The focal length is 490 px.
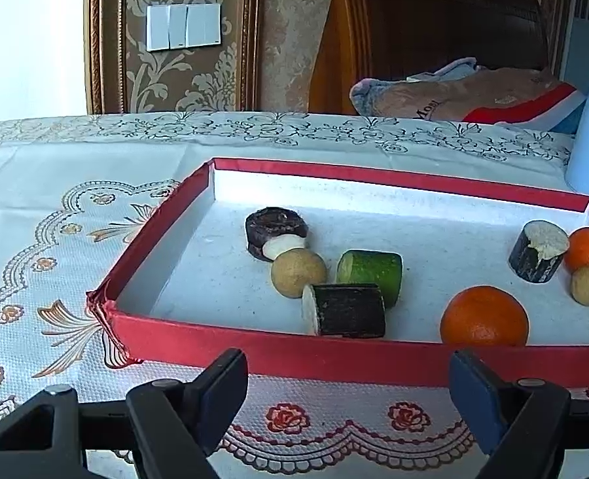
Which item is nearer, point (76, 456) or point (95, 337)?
point (76, 456)

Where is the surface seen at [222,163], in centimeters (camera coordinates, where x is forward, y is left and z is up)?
(37.2, 5.6, 5.8)

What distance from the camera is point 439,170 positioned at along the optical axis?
18.67 inches

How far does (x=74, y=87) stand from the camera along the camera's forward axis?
0.816 m

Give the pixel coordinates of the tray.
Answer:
[341,362]

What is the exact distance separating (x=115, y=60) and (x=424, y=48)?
1000 mm

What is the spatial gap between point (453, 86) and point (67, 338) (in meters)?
1.322

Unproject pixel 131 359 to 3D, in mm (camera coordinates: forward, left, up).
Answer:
(228, 81, -58)

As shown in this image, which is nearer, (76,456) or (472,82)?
(76,456)

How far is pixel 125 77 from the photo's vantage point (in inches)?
34.23

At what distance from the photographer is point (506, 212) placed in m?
0.366

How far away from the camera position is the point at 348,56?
1.192 m

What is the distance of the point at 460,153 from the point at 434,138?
2.29 inches

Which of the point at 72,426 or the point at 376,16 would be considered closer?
the point at 72,426

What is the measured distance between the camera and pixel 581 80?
10.202 feet

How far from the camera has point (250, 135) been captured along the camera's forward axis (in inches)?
21.80

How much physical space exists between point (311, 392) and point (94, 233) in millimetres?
210

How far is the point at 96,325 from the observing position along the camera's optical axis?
9.79 inches
